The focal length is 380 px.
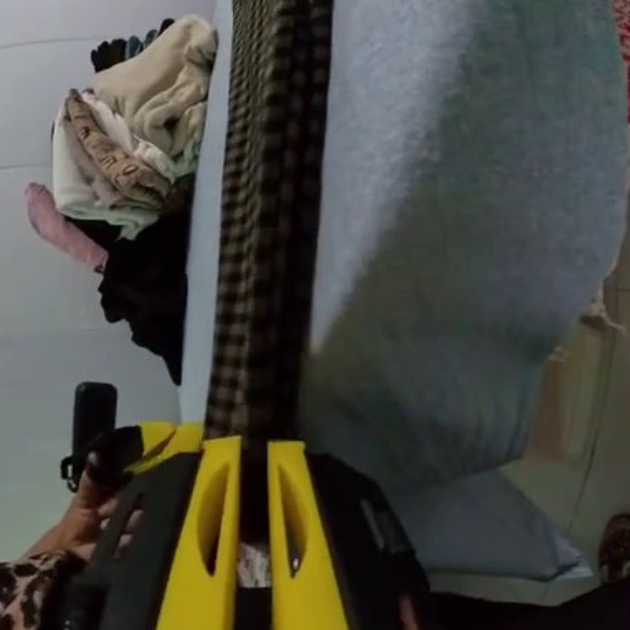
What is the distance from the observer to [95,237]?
1.075 m

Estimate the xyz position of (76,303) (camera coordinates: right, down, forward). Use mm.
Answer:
(-992, -115, 1463)

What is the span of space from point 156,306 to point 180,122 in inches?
20.36

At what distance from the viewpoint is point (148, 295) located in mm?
995

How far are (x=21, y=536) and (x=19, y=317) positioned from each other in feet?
3.257

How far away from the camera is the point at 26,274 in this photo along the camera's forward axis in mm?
1388

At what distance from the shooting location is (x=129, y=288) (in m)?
1.015

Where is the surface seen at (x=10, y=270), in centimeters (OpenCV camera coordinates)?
(-126.0, -30.4, 136.0)

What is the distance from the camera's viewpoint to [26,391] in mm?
1327

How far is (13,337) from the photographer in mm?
1340

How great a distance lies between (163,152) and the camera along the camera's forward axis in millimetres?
983

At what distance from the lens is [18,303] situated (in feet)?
4.477

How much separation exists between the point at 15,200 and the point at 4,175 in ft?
0.475

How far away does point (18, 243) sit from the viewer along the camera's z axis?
138.3 cm

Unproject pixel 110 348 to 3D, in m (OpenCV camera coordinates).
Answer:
(-0.864, 0.096, 1.500)
